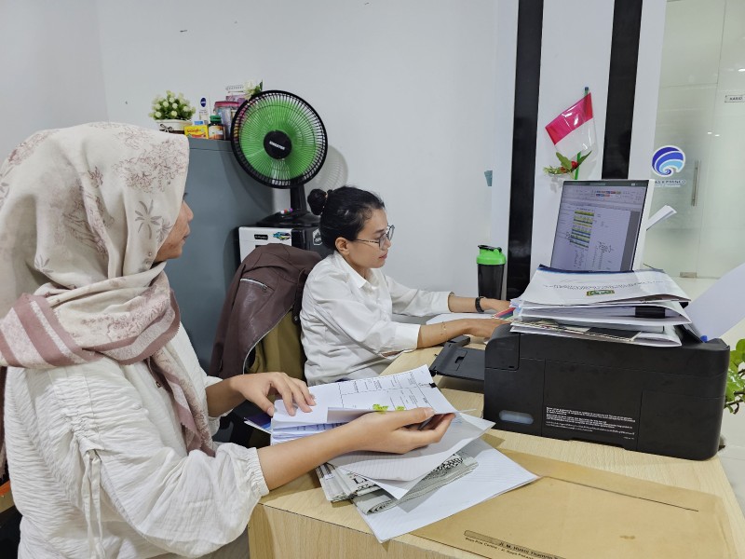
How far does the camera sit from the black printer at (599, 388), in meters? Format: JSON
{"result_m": 0.994}
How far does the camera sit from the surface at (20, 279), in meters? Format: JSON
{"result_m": 0.926}
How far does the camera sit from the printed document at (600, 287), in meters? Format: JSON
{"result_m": 1.058}
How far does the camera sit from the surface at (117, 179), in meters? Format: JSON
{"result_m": 0.904}
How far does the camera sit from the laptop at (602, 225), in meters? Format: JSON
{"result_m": 1.190}
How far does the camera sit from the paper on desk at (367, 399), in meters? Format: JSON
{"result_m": 1.037}
